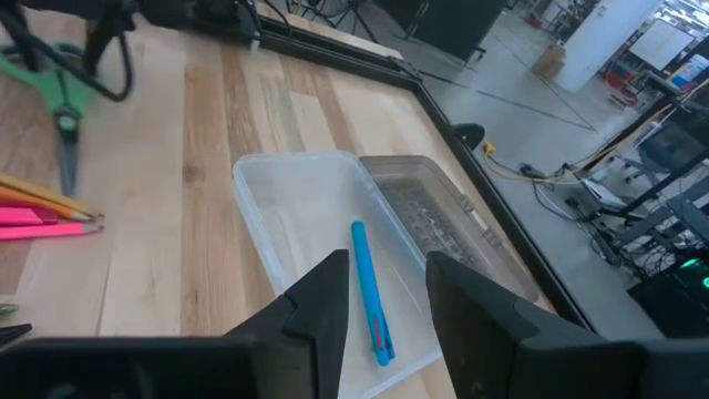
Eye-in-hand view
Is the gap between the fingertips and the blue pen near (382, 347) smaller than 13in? yes
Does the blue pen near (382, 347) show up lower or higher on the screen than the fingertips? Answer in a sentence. The blue pen near (382, 347) is lower in the frame.
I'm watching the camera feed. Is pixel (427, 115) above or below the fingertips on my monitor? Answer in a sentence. In the image, pixel (427, 115) is above the fingertips.
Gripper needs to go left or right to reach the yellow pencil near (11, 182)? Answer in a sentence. In this image, the yellow pencil near (11, 182) sits on the gripper's left.
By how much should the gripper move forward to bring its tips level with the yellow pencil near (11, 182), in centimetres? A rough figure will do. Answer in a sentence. In the pointing direction, the distance still to close between the jaws and the yellow pencil near (11, 182) is 12cm.
